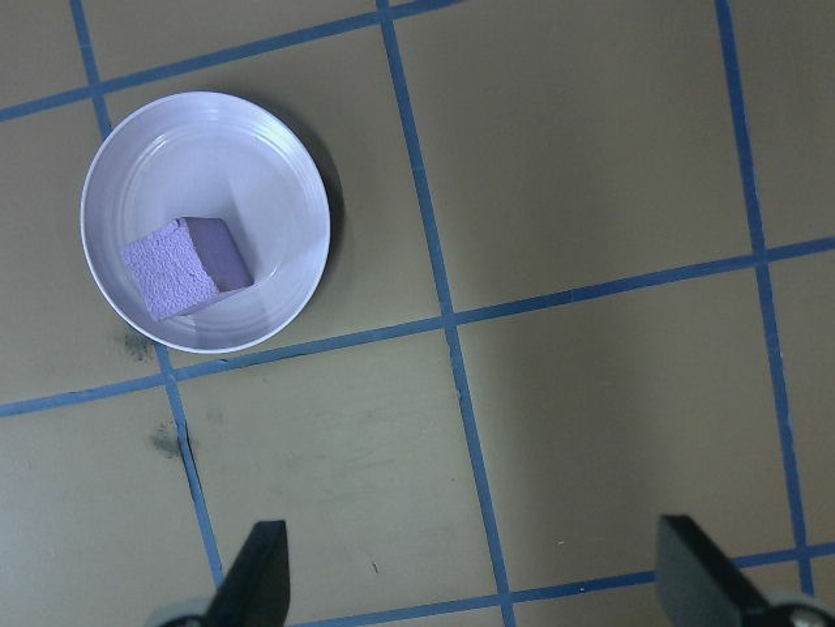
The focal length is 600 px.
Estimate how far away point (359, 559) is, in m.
0.510
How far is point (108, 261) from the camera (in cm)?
48.0
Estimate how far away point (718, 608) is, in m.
0.114
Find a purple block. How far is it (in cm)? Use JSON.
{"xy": [187, 267], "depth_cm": 42.0}
